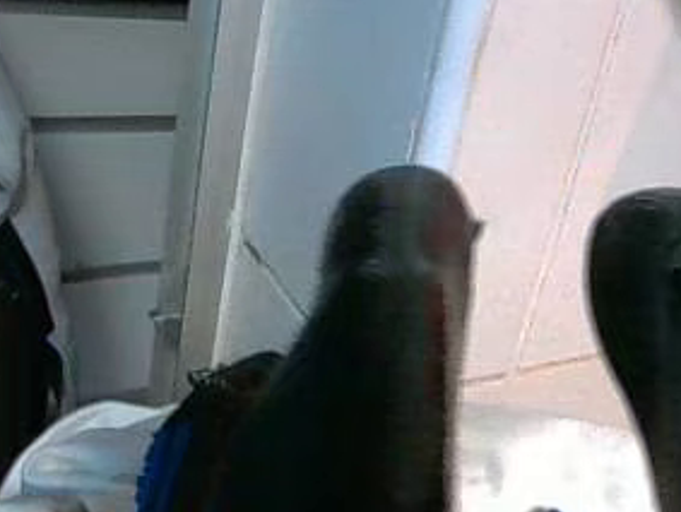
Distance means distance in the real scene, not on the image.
Euclidean the spot at [501, 489]–the spot at [162, 344] ... 25.6cm
the spot at [18, 318] distance from lens ... 54.1cm
estimated depth of the spot at [597, 102] ... 33.0cm
the spot at [162, 344] camera depth ... 49.6cm
closest between the spot at [184, 316] and the spot at [566, 510] ... the spot at [566, 510]
